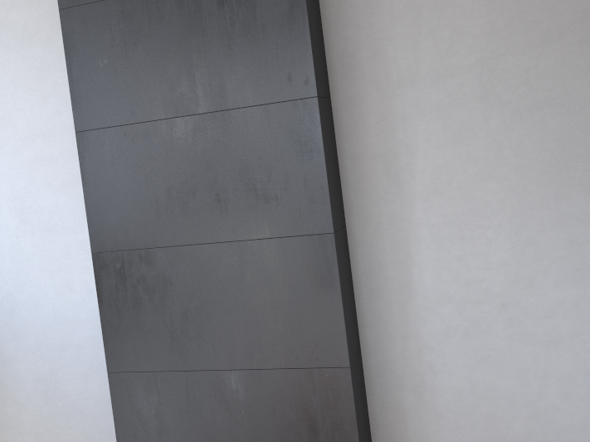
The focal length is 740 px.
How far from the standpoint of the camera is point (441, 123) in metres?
4.06

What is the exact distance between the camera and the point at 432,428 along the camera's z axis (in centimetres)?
430

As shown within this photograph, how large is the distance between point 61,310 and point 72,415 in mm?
714

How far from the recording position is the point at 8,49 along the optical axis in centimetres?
473

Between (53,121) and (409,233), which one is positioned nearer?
(409,233)

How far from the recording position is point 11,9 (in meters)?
4.69

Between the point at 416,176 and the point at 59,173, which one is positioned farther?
the point at 59,173

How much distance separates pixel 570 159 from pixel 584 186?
15cm

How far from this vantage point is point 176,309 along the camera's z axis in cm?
428

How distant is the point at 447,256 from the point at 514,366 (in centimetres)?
69

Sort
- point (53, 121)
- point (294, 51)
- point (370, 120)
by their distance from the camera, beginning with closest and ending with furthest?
point (294, 51) → point (370, 120) → point (53, 121)

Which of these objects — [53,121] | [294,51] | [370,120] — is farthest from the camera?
[53,121]

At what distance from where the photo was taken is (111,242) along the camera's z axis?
4.34 m

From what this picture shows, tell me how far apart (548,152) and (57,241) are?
3069mm

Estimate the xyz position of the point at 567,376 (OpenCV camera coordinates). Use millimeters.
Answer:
(1444, 822, 4060)

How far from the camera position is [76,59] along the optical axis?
4249 millimetres

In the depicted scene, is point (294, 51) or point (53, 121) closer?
point (294, 51)

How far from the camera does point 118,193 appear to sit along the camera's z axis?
14.1 ft

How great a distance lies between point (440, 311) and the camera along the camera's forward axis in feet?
13.8

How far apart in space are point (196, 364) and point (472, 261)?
1669mm

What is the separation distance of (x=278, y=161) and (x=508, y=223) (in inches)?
50.3

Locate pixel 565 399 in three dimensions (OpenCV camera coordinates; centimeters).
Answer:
(144, 95, 408)

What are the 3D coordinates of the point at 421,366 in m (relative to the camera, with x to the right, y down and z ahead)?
(0.71, 0.82, 4.26)
